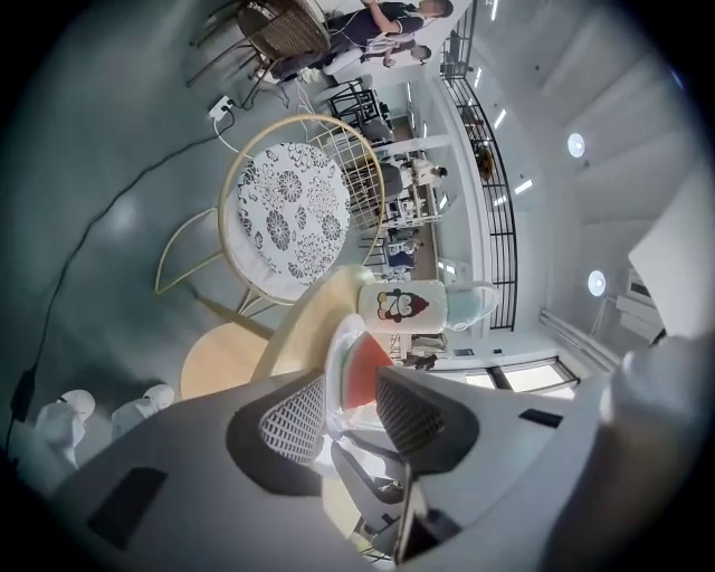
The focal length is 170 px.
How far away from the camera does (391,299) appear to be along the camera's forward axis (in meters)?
0.232

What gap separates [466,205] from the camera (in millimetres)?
3317

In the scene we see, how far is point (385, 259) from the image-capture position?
2.779 meters

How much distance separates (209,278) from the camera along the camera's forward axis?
0.632 meters

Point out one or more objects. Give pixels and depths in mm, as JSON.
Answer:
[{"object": "watermelon", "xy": [360, 374], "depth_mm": 167}]

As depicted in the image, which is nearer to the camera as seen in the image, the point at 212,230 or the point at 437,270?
the point at 212,230

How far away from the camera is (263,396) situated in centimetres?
6.8

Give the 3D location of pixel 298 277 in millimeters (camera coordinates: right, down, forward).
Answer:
(-164, -25, 487)

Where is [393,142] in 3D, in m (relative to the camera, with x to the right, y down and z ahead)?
(1.054, -3.821, 3.627)

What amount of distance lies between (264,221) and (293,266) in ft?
0.497

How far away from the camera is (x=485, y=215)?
10.423ft

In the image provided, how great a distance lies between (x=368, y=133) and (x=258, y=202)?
2884mm

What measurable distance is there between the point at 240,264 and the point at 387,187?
1.914 m

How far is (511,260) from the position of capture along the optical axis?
3.328 meters

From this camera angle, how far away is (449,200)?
4.112m

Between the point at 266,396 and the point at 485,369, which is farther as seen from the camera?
the point at 485,369

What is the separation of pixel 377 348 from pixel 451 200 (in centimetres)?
525.8

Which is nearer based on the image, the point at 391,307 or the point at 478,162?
the point at 391,307
